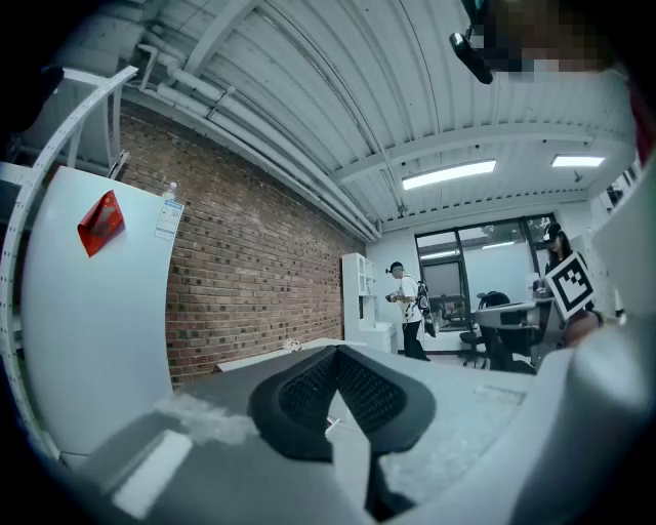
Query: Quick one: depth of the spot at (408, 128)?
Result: ~1.25 meters
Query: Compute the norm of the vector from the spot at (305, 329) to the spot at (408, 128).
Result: ~2.49 meters
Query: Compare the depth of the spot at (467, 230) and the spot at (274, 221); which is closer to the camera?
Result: the spot at (274, 221)
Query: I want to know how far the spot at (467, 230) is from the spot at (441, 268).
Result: ~1.04 meters
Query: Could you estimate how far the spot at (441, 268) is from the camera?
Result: ~2.87 meters
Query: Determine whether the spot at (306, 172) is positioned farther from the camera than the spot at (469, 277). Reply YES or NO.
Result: NO
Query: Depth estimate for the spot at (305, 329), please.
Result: ~1.62 meters
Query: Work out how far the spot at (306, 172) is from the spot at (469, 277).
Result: ~3.45 meters
